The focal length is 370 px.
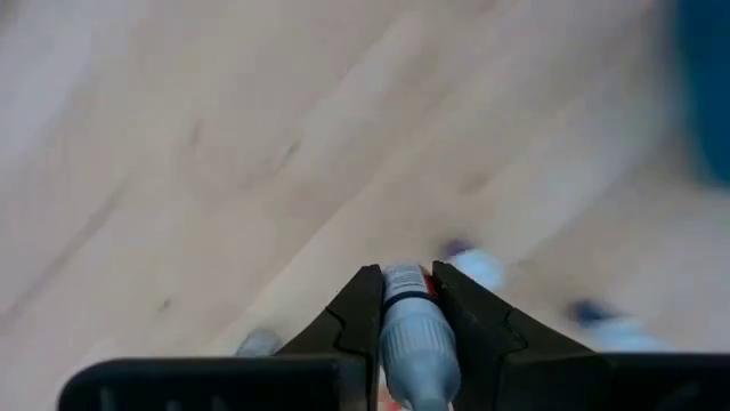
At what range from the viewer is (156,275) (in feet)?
0.688

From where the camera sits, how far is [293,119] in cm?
19.9

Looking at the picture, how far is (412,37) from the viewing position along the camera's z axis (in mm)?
194

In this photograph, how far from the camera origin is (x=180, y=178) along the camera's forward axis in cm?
20.3

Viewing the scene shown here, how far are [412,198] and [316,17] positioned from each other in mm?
108

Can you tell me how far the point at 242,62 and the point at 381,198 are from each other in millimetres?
104

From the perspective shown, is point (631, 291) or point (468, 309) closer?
point (468, 309)

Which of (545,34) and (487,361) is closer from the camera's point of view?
(487,361)

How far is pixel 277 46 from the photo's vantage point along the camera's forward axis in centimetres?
19.4

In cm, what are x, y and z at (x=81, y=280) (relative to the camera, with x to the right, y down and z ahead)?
(-16.4, 4.0, 20.9)

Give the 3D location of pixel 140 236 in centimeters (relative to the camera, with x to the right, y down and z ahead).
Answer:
(-12.8, 1.5, 20.7)

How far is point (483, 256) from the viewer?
20.8cm

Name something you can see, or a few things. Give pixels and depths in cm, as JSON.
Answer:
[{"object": "white-capped food coloring bottle", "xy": [414, 331], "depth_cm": 7.4}]

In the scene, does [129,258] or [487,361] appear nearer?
[487,361]

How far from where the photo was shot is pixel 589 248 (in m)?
0.203

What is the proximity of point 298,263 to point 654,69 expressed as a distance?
0.218 m

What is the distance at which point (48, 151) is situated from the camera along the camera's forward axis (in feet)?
0.654

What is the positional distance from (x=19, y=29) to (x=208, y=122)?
0.106m
